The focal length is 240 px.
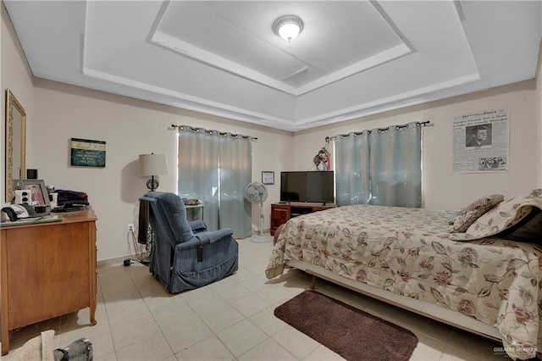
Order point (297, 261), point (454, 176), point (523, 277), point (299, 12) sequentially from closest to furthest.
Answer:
point (523, 277) → point (299, 12) → point (297, 261) → point (454, 176)

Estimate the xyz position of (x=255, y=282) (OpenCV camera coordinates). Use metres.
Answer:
(-0.17, 1.13, 2.69)

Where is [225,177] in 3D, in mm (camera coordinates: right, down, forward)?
(-824, -54, 4422)

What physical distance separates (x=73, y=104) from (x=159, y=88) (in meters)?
1.02

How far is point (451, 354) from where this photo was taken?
1600 millimetres

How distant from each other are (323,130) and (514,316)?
407cm

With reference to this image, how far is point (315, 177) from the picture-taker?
4.64 meters

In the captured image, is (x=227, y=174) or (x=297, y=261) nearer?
(x=297, y=261)

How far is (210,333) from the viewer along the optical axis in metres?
1.82

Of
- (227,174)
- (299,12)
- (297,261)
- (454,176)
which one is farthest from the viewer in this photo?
(227,174)

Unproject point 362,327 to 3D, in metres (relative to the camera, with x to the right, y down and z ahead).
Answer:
(0.71, 1.14, 1.89)

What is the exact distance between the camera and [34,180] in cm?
206

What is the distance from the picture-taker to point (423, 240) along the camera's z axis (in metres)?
1.83

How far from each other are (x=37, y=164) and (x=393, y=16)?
392cm

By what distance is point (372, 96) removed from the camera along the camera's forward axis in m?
3.71

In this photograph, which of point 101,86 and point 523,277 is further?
point 101,86

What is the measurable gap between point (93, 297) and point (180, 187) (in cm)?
216

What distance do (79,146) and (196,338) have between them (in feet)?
8.83

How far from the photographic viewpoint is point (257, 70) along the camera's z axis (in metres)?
3.24

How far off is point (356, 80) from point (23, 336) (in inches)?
169

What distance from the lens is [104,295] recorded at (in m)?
2.38

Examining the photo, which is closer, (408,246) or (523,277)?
(523,277)

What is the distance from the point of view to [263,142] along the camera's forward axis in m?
5.07
